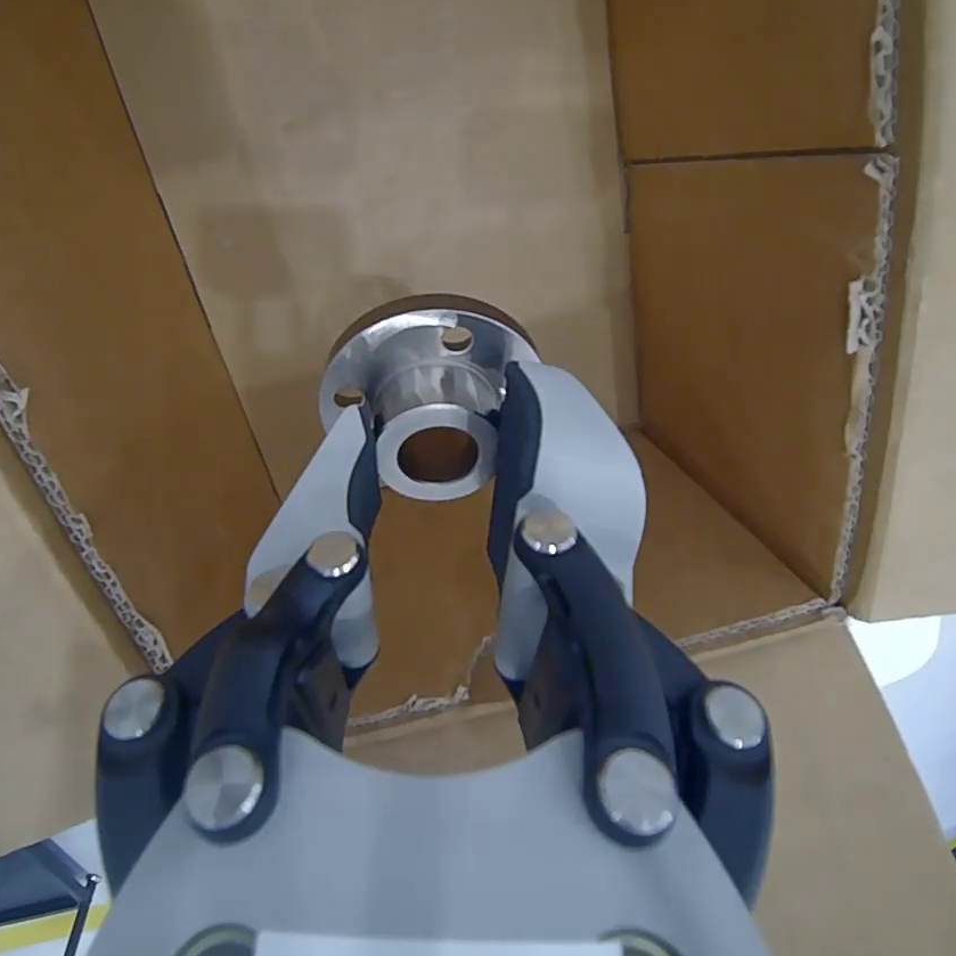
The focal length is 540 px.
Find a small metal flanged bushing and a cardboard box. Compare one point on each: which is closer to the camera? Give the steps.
Small metal flanged bushing: at (429, 361), depth ≈ 13.1 cm
Cardboard box: at (595, 90), depth ≈ 24.8 cm
Depths: 13.1 < 24.8
Closer to the camera: small metal flanged bushing
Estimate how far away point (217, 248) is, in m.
0.254
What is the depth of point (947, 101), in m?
0.114
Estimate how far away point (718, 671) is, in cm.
18.4
